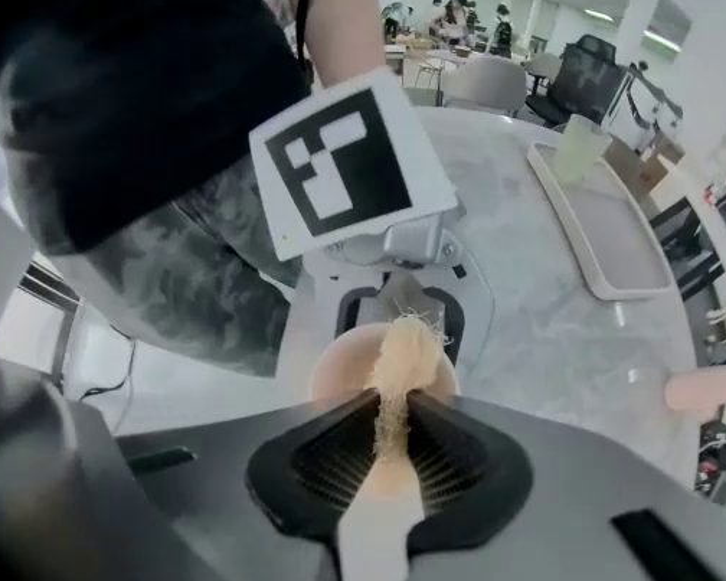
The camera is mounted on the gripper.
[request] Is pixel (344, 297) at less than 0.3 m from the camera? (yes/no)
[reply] Yes.
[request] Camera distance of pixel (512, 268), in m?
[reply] 0.224
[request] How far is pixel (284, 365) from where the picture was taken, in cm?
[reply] 21.9
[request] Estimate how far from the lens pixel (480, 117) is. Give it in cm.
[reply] 35.9
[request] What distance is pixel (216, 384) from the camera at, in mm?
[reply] 1014
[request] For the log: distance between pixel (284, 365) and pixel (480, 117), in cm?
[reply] 59.1
